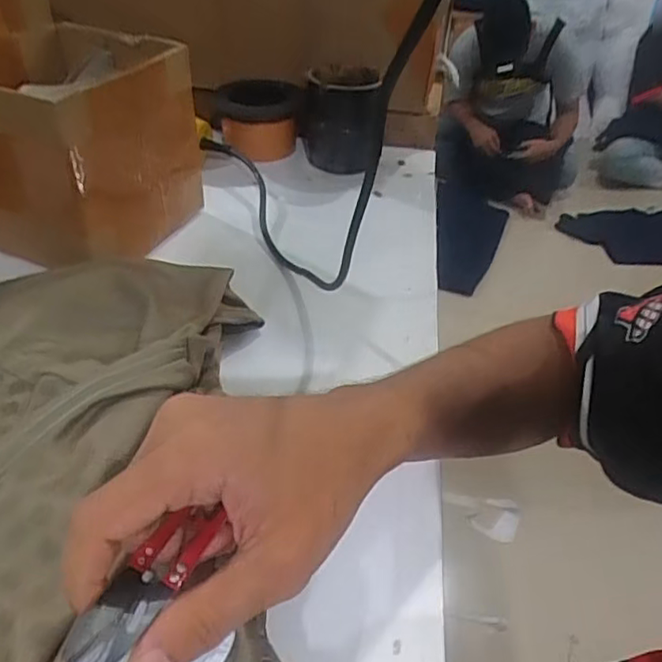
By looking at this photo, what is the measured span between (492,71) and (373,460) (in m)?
2.41

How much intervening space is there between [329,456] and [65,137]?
297 millimetres

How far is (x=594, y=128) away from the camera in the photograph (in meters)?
2.47

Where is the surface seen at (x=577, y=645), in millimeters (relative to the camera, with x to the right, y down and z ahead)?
(437, 558, 1073)

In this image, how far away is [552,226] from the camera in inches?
83.18

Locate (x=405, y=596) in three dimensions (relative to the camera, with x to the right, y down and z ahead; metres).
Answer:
(0.039, 0.140, 0.319)

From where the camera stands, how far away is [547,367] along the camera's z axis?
36.9 cm

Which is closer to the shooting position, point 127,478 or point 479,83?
point 127,478

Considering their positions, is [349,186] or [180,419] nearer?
[180,419]

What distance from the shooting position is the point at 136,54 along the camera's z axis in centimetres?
51.4

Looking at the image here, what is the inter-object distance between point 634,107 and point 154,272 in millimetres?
2387

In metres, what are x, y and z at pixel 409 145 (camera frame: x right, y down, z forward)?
(0.093, -0.220, 0.719)

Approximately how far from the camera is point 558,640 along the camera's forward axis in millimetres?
1080

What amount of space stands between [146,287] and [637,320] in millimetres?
323

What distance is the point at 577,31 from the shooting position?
87.32 inches

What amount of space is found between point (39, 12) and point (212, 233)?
0.784 ft

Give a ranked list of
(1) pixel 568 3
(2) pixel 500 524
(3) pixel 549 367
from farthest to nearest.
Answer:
(1) pixel 568 3 > (2) pixel 500 524 > (3) pixel 549 367

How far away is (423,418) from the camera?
0.954 ft

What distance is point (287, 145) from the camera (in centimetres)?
71.3

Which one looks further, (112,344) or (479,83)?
(479,83)

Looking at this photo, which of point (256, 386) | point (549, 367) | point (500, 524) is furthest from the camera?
point (500, 524)

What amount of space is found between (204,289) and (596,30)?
8.184 feet

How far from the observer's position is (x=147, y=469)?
0.22 meters
